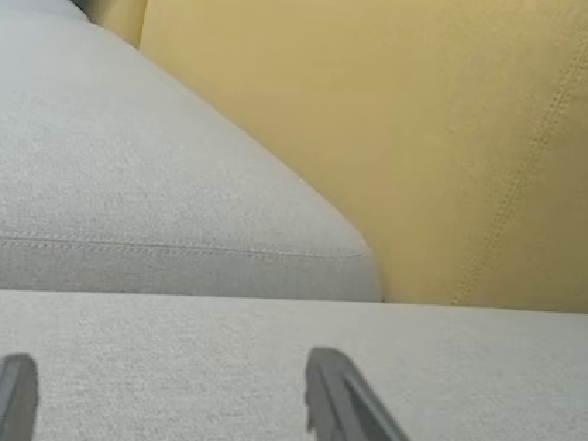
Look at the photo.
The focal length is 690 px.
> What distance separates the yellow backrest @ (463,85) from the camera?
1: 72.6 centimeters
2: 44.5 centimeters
1: 72.6 centimeters
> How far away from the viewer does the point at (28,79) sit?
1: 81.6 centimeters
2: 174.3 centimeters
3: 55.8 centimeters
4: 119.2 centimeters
1: 81.6 centimeters
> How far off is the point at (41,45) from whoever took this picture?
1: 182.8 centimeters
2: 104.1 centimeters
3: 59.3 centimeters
2: 104.1 centimeters
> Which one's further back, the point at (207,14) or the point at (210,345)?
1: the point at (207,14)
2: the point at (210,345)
1: the point at (207,14)
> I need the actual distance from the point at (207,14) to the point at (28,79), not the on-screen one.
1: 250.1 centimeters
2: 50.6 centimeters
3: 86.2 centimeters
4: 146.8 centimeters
2: 50.6 centimeters
